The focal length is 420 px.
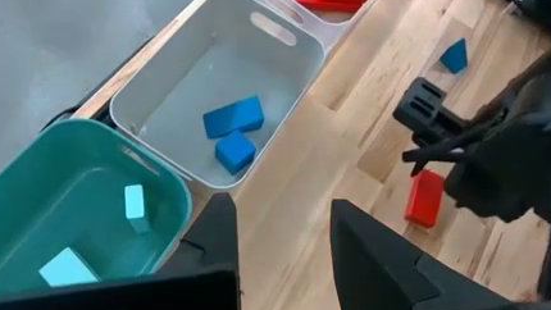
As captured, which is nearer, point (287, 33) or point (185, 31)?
point (185, 31)

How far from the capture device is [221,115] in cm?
45.5

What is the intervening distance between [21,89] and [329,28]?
125.2 centimetres

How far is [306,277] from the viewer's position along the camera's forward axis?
0.420 metres

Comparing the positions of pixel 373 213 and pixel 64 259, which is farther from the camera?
pixel 373 213

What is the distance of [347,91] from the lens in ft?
1.672

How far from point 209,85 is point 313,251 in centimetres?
21.8

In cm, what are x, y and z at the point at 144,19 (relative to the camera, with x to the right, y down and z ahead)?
(-48.2, -49.7, 151.5)

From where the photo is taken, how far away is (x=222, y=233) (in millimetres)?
78

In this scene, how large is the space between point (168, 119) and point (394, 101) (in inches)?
10.75

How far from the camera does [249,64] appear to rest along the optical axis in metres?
0.495

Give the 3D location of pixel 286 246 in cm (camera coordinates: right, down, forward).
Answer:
(1.1, 9.4, 42.8)

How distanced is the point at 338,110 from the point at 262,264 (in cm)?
20.2

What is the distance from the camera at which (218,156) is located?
43.4 cm

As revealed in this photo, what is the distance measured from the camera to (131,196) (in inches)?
14.13

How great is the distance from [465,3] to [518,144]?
1.386 ft

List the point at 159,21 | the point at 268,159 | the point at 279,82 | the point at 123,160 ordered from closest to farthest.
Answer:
1. the point at 123,160
2. the point at 268,159
3. the point at 279,82
4. the point at 159,21

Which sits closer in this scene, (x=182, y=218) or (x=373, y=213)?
(x=182, y=218)

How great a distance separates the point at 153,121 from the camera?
1.479ft

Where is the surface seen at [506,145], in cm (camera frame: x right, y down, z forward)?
(15.0, -0.6, 26.6)

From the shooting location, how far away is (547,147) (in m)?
0.252

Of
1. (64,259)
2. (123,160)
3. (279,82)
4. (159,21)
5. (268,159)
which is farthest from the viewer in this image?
(159,21)

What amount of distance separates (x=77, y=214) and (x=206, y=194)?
0.410ft
